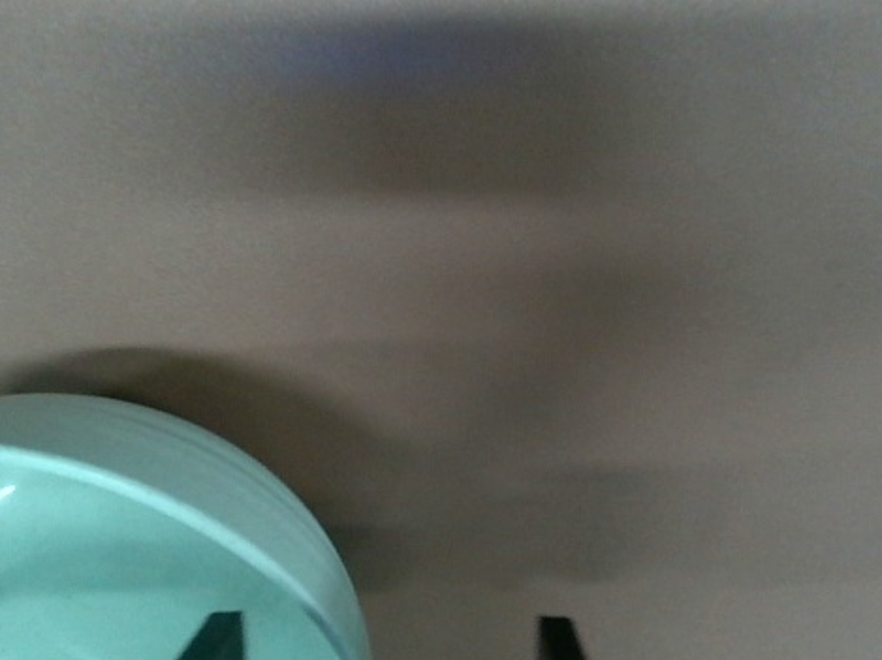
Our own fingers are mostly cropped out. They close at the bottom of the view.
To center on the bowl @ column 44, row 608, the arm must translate left.
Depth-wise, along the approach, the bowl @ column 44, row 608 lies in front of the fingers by 0.026 m.
